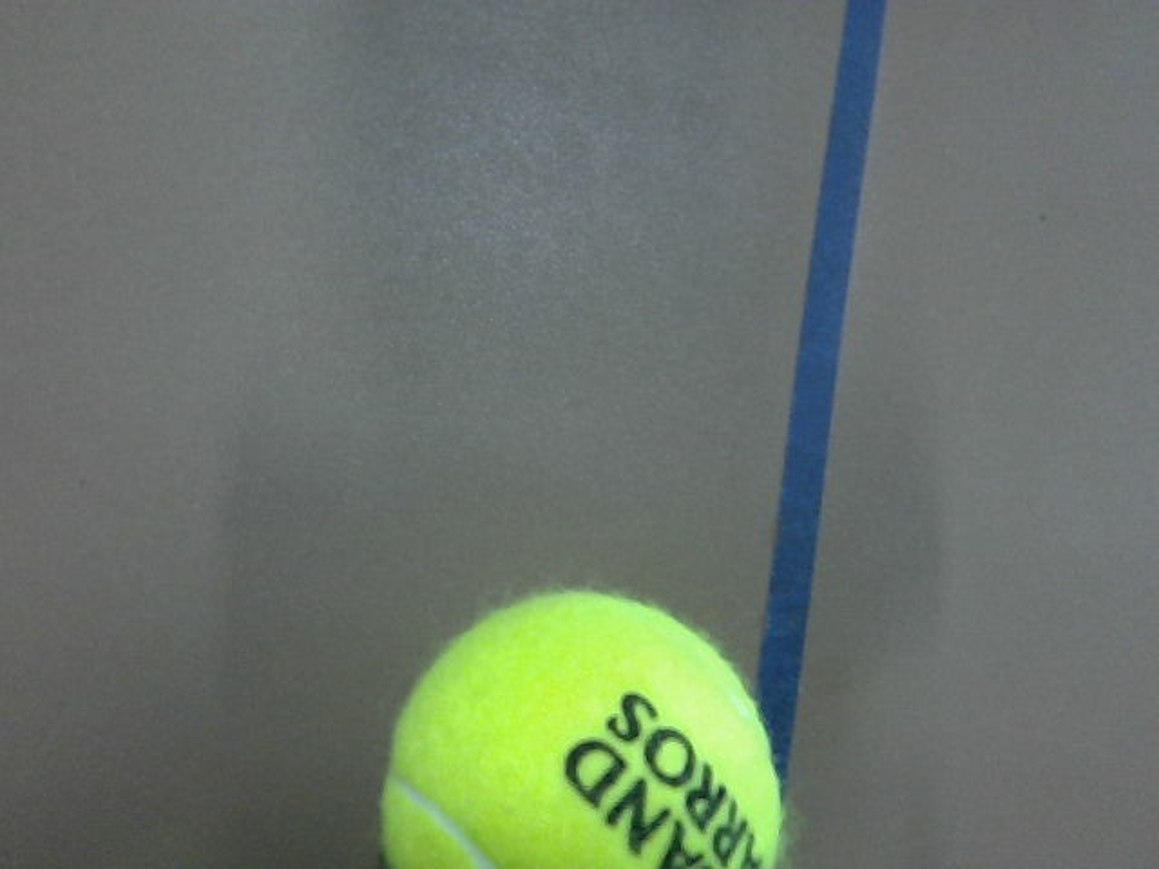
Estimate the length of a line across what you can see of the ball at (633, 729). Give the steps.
Physical span ~ 6.3 cm
Endpoints: (395, 729), (763, 729)
Span in pixels = 763 - 395 = 368 px
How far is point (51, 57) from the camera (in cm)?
17.7
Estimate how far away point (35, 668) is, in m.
0.169
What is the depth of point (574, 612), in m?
0.147
